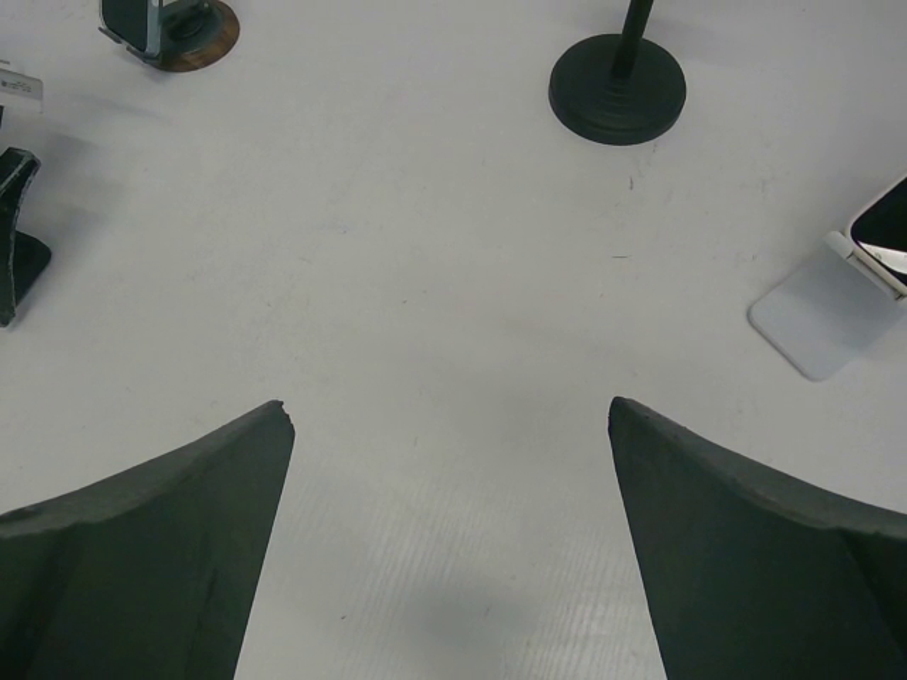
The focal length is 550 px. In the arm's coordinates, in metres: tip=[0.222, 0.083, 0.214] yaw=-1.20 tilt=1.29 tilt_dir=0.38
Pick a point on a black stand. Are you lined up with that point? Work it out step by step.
Black stand: pixel (618, 88)
Spot straight below the gripper: (468, 510)
Error right in the image ≈ 0.125 m
Error up in the image ≈ 0.326 m
Image right, in the arm's axes = (cos(yaw), sin(yaw)) = (cos(-1.20), sin(-1.20)) = (0.362, -0.932)
Image up, in the arm's axes = (-sin(yaw), cos(yaw)) = (0.932, 0.362)
Move = error right × image right + error up × image up = 0.125 × (0.362, -0.932) + 0.326 × (0.932, 0.362) = (0.349, 0.002) m
Goal = tip + move = (0.222, 0.083) + (0.349, 0.002) = (0.571, 0.085) m
Distance to move = √(0.349² + 0.002²) = 0.349 m
Lined up (within 0.02 m)? 0.349 ≥ 0.02, so no
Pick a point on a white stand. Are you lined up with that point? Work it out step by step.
White stand: pixel (832, 308)
Spot straight below the gripper: (468, 510)
Error right in the image ≈ 0.250 m
Error up in the image ≈ 0.131 m
Image right, in the arm's axes = (cos(yaw), sin(yaw)) = (cos(-1.20), sin(-1.20)) = (0.362, -0.932)
Image up, in the arm's axes = (-sin(yaw), cos(yaw)) = (0.932, 0.362)
Move = error right × image right + error up × image up = 0.250 × (0.362, -0.932) + 0.131 × (0.932, 0.362) = (0.213, -0.186) m
Goal = tip + move = (0.222, 0.083) + (0.213, -0.186) = (0.435, -0.103) m
Distance to move = √(0.213² + (-0.186)²) = 0.283 m
Lined up (within 0.02 m)? 0.283 ≥ 0.02, so no
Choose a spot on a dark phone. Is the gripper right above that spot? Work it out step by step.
Dark phone: pixel (880, 230)
Spot straight below the gripper: (468, 510)
Error right in the image ≈ 0.232 m
Error up in the image ≈ 0.137 m
Image right, in the arm's axes = (cos(yaw), sin(yaw)) = (cos(-1.20), sin(-1.20)) = (0.362, -0.932)
Image up, in the arm's axes = (-sin(yaw), cos(yaw)) = (0.932, 0.362)
Move = error right × image right + error up × image up = 0.232 × (0.362, -0.932) + 0.137 × (0.932, 0.362) = (0.212, -0.167) m
Goal = tip + move = (0.222, 0.083) + (0.212, -0.167) = (0.434, -0.084) m
Distance to move = √(0.212² + (-0.167)²) = 0.270 m
Lined up (within 0.02 m)? 0.270 ≥ 0.02, so no
